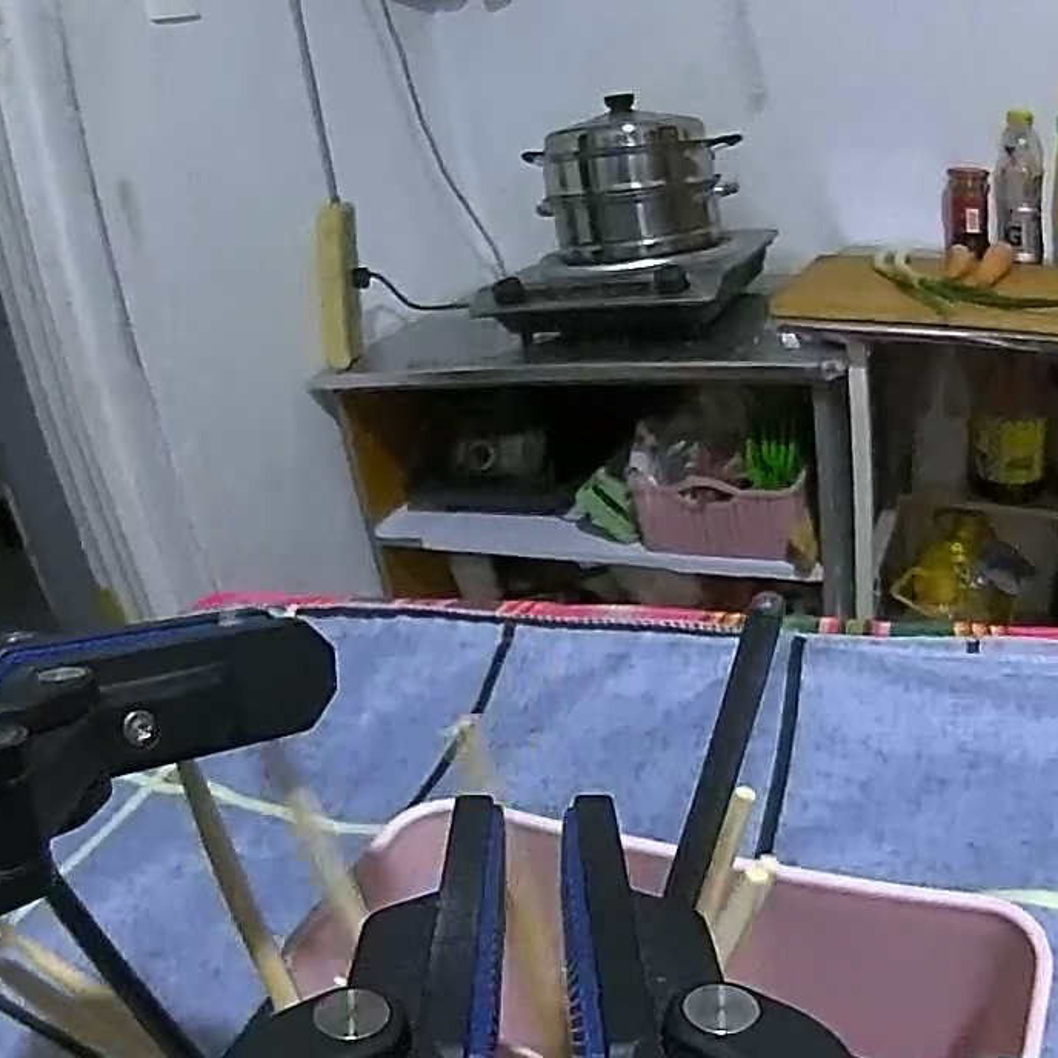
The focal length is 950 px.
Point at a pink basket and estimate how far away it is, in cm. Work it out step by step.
Position in the image: (697, 519)
Endpoints: (637, 517), (806, 517)
Size in pixels = 806 - 637 = 169 px
Physical size: about 22.1 cm
Depth = focal length * physical size / size in pixels = 950 * 22.1 / 169 = 124.2 cm
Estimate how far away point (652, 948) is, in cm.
9.0
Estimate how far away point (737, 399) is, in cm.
114.0
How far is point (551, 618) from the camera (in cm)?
52.8
